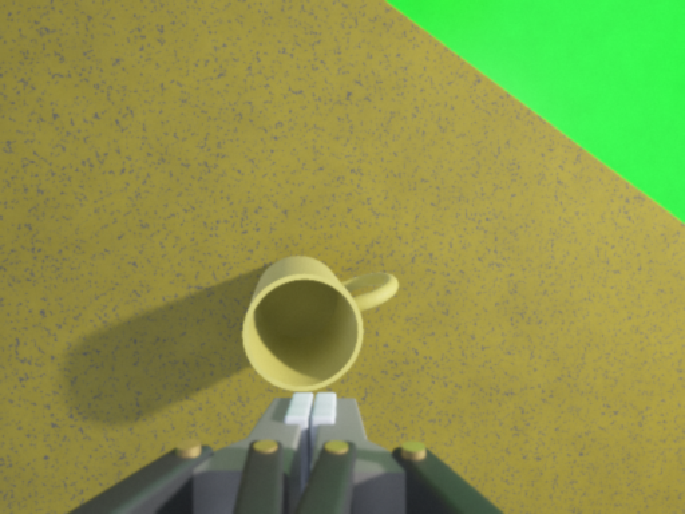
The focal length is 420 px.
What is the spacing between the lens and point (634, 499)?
42.4cm

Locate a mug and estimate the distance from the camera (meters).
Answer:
(308, 321), 0.356 meters

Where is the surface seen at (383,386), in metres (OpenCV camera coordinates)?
(0.036, 0.115, 0.375)

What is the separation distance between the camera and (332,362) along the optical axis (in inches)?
10.99

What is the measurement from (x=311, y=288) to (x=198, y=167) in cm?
13.2

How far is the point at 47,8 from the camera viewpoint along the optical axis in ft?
1.015

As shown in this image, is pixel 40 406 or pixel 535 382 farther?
pixel 535 382

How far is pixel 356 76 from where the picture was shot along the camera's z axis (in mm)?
344

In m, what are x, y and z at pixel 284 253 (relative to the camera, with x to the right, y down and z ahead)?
(-0.048, -0.003, 0.351)

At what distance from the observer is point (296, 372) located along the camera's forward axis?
277 mm

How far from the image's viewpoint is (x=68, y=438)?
0.343 metres

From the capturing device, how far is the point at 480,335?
1.256 ft

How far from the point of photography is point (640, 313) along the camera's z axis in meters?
0.403

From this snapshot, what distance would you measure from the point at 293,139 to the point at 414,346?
0.205 meters

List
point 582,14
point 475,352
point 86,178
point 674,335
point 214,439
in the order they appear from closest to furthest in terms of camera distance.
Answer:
point 86,178
point 214,439
point 475,352
point 674,335
point 582,14

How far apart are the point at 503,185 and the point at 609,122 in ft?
3.084

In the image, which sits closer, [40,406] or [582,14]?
[40,406]

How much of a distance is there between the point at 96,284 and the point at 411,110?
29.1 cm
